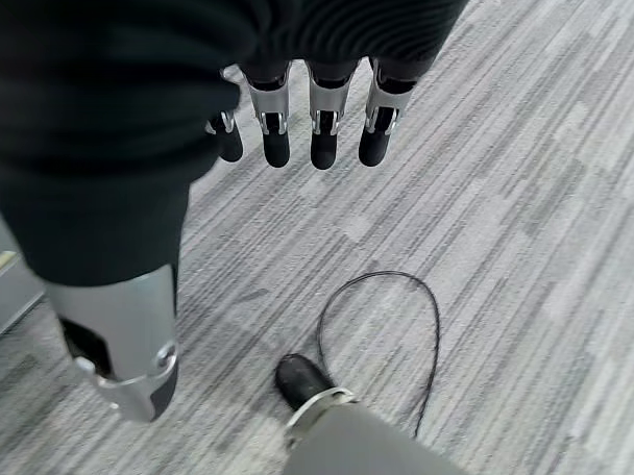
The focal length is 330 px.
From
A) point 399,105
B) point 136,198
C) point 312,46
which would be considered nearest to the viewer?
point 136,198

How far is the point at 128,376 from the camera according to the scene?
0.075 meters

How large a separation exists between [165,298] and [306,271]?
46.9cm

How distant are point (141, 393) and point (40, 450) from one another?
20.28 inches

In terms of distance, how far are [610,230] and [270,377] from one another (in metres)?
0.709

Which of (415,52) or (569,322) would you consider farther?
(569,322)

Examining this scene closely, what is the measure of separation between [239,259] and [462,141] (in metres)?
0.491

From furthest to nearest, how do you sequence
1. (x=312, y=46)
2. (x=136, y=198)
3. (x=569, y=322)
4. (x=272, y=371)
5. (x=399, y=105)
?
1. (x=569, y=322)
2. (x=272, y=371)
3. (x=399, y=105)
4. (x=312, y=46)
5. (x=136, y=198)

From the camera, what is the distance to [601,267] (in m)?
0.645

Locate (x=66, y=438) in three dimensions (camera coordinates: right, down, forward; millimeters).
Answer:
(-336, 269, 411)

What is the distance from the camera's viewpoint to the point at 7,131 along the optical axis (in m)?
0.044

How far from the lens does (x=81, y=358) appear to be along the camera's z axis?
72 mm

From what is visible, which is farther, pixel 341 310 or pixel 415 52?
pixel 341 310

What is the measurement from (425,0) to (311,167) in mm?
530

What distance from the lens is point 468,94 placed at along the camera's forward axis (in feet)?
2.321

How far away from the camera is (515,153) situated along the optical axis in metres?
0.683

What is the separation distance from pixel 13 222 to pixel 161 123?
0.030m

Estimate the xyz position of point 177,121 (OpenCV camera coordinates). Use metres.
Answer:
(-0.024, -0.020, 0.056)

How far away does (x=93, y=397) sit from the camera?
0.432 m

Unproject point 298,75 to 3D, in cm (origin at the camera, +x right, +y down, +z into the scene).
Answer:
(-3.7, -31.2, 64.5)

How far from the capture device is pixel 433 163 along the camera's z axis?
0.645m

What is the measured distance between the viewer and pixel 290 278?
531 mm

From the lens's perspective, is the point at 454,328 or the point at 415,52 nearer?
the point at 415,52
